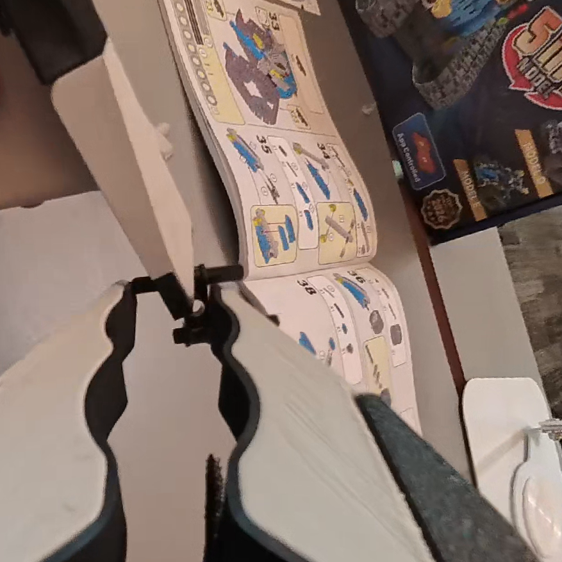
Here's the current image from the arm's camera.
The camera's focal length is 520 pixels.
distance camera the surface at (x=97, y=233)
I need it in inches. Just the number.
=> 8.6
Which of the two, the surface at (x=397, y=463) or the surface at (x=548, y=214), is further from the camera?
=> surface at (x=548, y=214)
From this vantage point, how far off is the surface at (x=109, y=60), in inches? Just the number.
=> 4.0
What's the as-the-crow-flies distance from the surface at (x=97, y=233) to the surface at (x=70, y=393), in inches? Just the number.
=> 5.7
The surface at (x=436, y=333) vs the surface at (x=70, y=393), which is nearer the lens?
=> surface at (x=70, y=393)
